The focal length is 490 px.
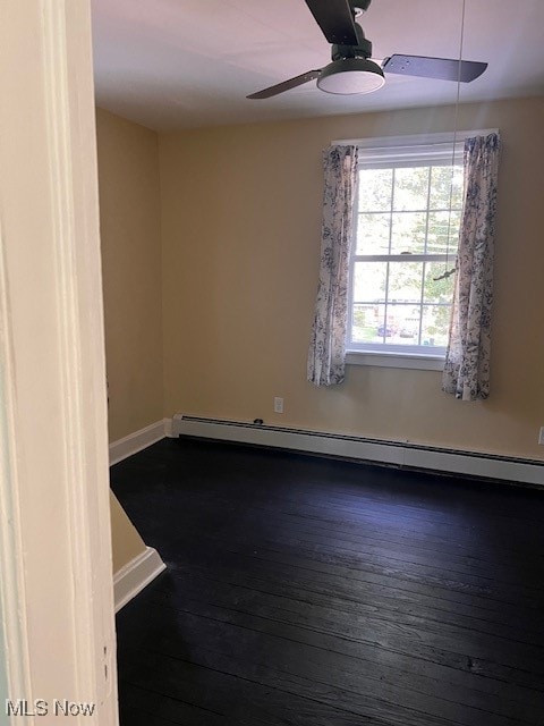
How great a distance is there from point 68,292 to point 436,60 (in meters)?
1.99

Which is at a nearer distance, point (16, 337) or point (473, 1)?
point (16, 337)

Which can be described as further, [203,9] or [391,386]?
[391,386]

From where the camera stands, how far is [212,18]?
2166 mm

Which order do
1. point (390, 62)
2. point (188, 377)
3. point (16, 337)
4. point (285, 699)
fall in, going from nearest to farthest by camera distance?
1. point (16, 337)
2. point (285, 699)
3. point (390, 62)
4. point (188, 377)

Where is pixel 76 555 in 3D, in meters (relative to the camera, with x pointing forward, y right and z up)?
(0.62, -0.25, -0.24)

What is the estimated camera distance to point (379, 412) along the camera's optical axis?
3756 mm

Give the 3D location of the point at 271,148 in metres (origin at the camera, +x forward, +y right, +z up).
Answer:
(3.75, 0.00, 1.65)

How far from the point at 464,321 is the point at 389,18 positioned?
73.8 inches

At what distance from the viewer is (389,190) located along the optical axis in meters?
3.55

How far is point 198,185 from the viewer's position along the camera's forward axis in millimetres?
4008

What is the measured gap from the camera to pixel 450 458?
11.5ft

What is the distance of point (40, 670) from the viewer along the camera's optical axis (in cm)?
60

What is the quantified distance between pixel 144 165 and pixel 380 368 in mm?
2470

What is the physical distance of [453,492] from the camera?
10.7 feet

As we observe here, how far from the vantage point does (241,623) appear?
6.64ft

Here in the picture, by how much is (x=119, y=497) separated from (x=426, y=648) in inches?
80.5

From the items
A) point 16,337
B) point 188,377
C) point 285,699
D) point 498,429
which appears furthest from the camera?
point 188,377

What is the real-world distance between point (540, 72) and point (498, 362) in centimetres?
176

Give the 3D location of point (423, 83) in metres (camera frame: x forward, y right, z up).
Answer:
(2.89, 0.90, 1.65)

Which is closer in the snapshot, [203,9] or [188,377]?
[203,9]

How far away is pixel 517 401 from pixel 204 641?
2.61m

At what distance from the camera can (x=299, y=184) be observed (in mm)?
3705
